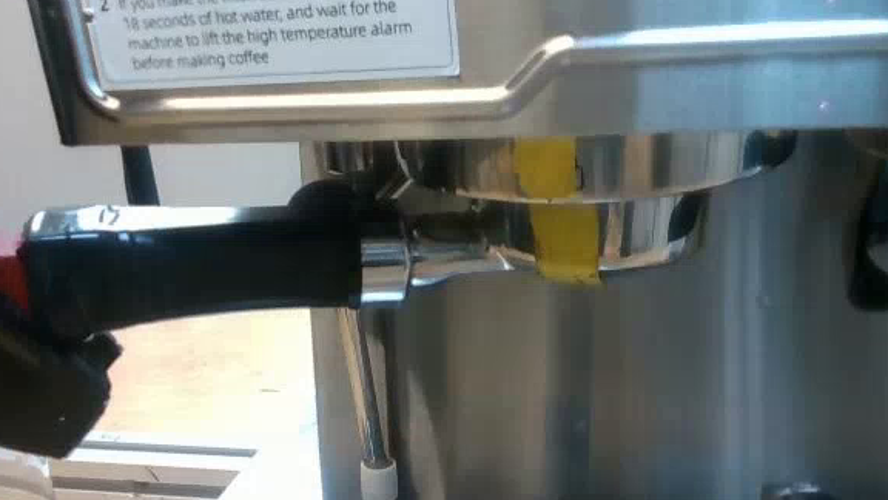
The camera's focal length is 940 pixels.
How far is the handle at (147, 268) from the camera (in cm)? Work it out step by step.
Actual span ≈ 7.4 cm
Edge pixels: (28, 283), (359, 242)
Span in pixels = √((359 − 28)² + (283 − 242)²) = 334 px
Depth = focal length × actual span ÷ span in pixels = 940 × 7.4 ÷ 334 = 20.8 cm
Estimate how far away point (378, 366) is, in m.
0.32
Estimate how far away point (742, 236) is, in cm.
28.4
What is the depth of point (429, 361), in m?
0.32
